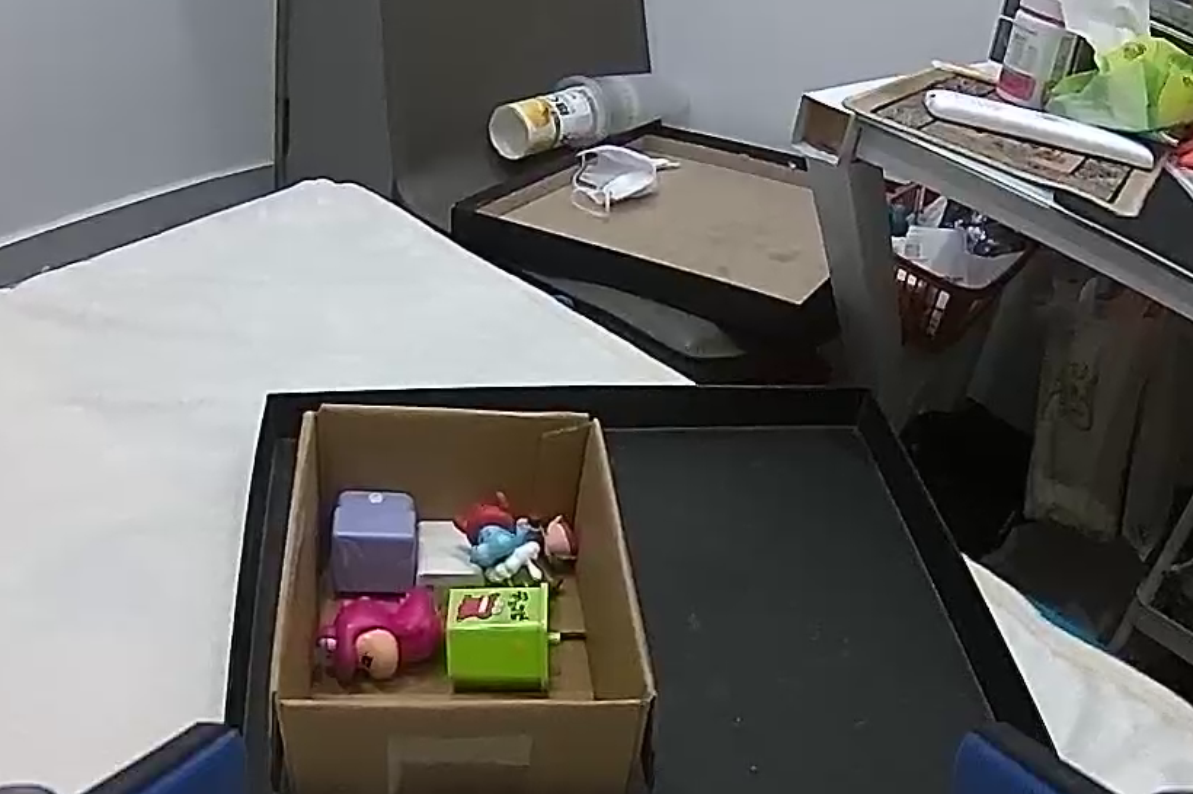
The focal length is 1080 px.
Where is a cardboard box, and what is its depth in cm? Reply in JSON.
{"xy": [457, 771], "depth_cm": 43.6}
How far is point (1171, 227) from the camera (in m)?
0.612
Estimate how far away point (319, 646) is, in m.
0.525
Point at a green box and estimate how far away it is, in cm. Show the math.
Location: (496, 636)
Edges: (444, 640), (558, 634)
Span in the image = sqrt((558 - 444)^2 + (640 - 634)^2) = 114 px
Actual span: about 5.5 cm
Distance from the camera = focal length * actual span / span in the image = 1080 * 5.5 / 114 = 52.1 cm
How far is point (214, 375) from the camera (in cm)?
75.2
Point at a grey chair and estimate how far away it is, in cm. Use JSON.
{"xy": [515, 0], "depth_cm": 115.7}
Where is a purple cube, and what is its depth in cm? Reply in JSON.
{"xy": [373, 538], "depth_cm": 54.9}
